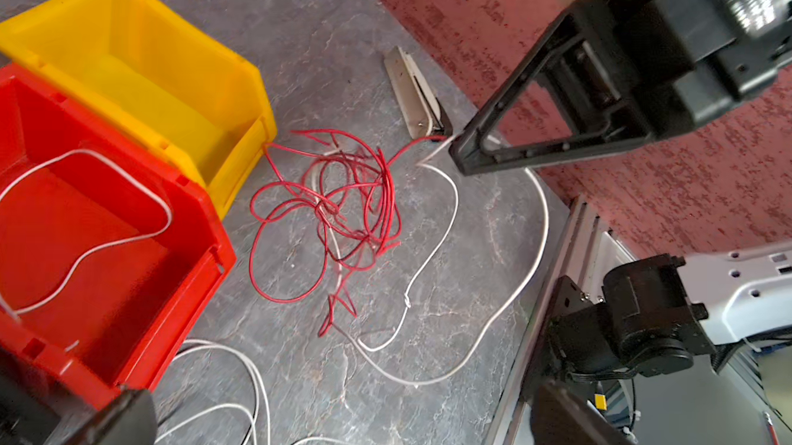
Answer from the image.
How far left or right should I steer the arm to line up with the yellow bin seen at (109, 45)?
About 21.5 cm to the left, I think.

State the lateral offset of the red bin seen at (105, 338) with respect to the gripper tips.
Close to 15.5 cm to the left.

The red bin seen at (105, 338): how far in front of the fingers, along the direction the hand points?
Around 12.6 cm forward.

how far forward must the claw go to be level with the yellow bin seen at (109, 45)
About 31.6 cm.

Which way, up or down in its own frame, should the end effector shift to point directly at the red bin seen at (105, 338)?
The gripper should go down.

